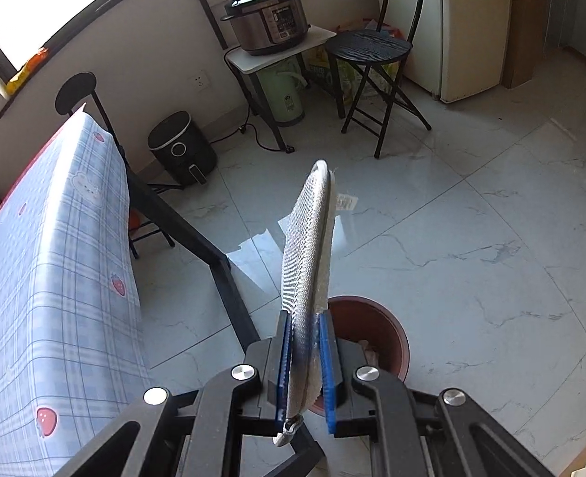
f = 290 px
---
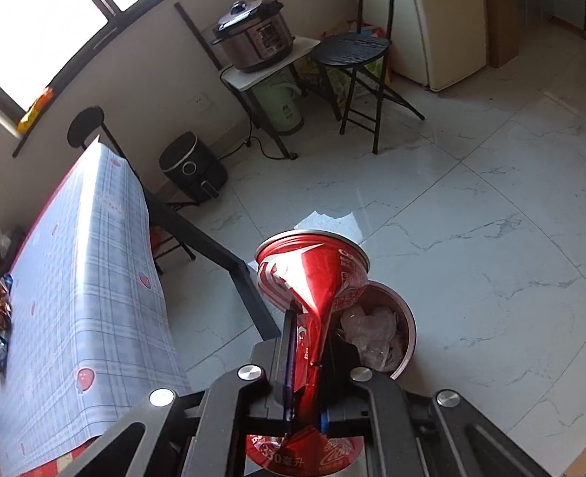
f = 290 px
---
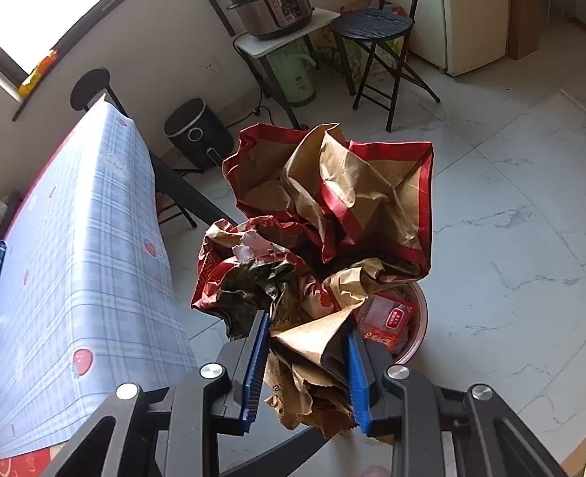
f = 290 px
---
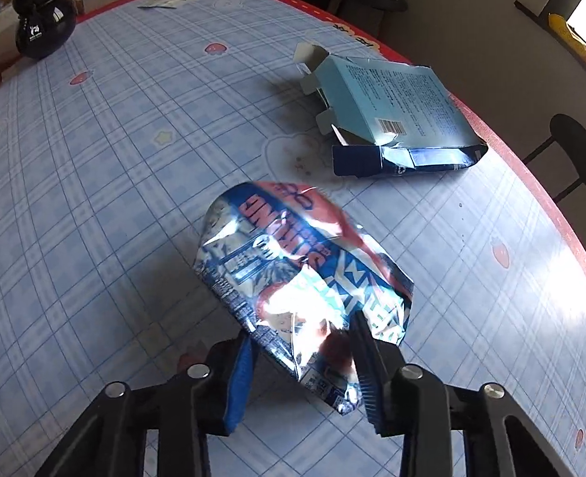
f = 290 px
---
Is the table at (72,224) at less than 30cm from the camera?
Yes
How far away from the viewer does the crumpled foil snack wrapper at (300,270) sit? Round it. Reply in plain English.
It's about 12cm away.
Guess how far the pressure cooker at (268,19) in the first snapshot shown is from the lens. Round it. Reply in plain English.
Looks like 74cm.
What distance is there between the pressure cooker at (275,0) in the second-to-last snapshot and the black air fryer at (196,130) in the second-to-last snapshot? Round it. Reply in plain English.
I get 64cm.
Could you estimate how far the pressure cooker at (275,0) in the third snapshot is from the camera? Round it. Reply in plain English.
It's about 72cm away.
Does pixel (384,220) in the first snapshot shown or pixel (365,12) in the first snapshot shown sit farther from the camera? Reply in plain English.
It would be pixel (365,12) in the first snapshot shown.
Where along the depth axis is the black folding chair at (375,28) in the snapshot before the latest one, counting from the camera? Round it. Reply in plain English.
About 71cm.
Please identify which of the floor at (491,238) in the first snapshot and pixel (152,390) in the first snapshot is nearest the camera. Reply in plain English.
pixel (152,390) in the first snapshot
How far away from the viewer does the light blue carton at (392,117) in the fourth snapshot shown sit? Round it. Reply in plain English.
Around 22cm.
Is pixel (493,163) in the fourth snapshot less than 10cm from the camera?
No
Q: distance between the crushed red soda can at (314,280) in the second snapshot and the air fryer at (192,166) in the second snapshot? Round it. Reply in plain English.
It comes to 126cm.
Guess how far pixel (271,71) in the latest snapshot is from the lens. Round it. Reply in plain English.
Looks like 25cm.
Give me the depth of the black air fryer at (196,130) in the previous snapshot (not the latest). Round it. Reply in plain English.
Roughly 113cm from the viewpoint.
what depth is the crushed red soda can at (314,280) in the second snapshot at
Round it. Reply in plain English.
Somewhere near 9cm.
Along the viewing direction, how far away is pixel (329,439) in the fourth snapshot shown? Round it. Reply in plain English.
Around 13cm.
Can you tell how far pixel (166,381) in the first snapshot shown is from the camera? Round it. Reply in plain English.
Close to 86cm.
